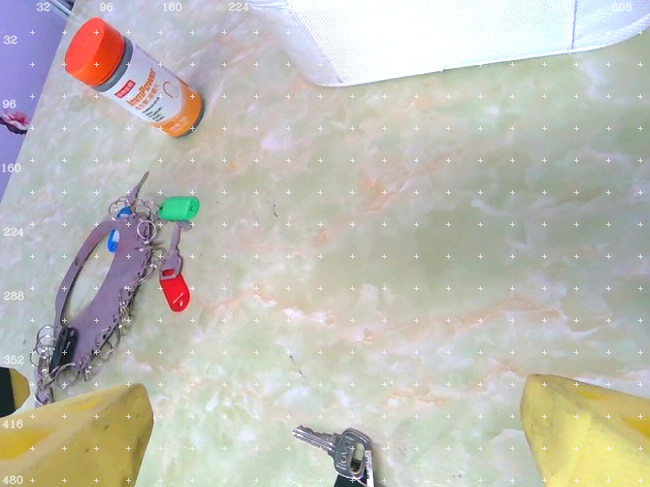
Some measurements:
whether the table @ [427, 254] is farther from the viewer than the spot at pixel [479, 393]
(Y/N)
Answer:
Y
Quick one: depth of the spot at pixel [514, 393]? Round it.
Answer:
About 20 cm from the camera.
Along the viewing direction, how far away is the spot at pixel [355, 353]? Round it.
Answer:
Estimated at 25 cm.
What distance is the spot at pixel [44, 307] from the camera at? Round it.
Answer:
About 44 cm from the camera.
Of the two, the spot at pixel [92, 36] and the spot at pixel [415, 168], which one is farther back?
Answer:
The spot at pixel [92, 36] is the farther one.
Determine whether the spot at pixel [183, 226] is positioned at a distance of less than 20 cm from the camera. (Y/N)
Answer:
N
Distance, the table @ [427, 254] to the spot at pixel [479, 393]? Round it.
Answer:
approx 8 cm
